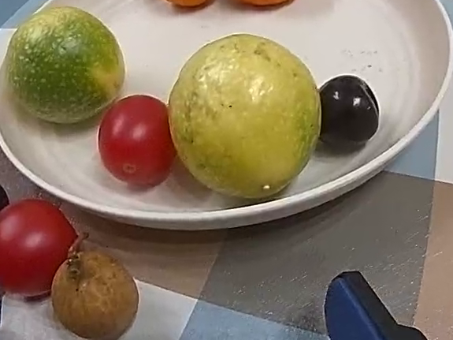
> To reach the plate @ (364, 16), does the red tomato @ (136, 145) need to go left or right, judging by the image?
right
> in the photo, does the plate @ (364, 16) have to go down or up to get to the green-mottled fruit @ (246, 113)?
down
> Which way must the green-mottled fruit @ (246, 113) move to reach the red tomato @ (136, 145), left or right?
left
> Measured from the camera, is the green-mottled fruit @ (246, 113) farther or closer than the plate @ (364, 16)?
closer
